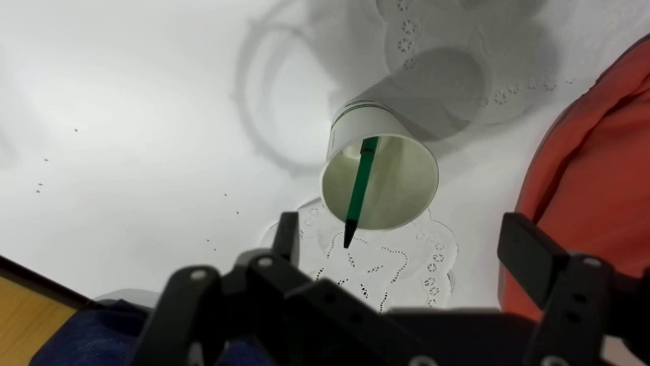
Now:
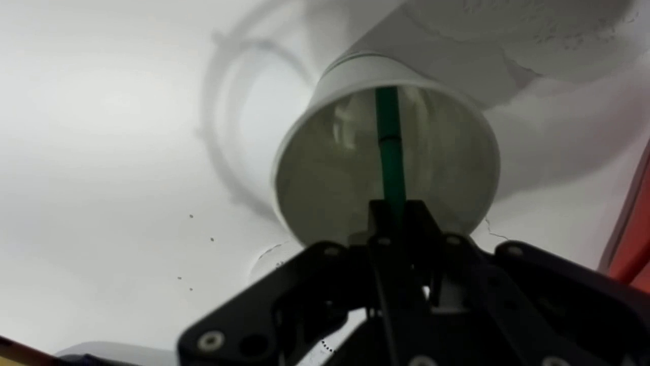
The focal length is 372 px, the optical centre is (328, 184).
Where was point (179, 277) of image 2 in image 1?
[207, 240]
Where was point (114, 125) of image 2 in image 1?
[183, 128]
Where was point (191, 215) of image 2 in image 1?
[225, 195]
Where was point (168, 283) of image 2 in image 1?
[198, 245]
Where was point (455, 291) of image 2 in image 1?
on the gripper
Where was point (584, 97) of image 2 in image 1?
[489, 135]
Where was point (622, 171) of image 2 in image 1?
[513, 183]
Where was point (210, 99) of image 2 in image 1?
[253, 117]
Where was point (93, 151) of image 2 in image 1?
[164, 144]
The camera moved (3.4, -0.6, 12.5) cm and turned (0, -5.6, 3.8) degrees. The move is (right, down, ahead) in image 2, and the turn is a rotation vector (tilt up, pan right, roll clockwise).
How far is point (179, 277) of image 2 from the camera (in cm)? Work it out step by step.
In image 1: (207, 240)
Lens distortion: small
Corrected for the turn = (207, 240) rotated by (0, 5.6, -3.8) degrees = (250, 245)
Disparity in x = 250 - 179 = 71 px
Pixels from centre = 250 - 328 = -78 px
Depth = (focal length · move right - pixels from centre · move ahead) / disparity = (372 · 3.4 - (-78) · 12.5) / 71 = (1264.8 - (-975)) / 71 = 2239.8 / 71 = 31.5 cm
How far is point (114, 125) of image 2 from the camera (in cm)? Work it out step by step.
In image 1: (183, 128)
Lens distortion: small
Corrected for the turn = (183, 128) rotated by (0, 5.6, -3.8) degrees = (220, 138)
Disparity in x = 220 - 114 = 106 px
Pixels from centre = 220 - 328 = -108 px
Depth = (focal length · move right - pixels from centre · move ahead) / disparity = (372 · 3.4 - (-108) · 12.5) / 106 = (1264.8 - (-1350)) / 106 = 2614.8 / 106 = 24.7 cm
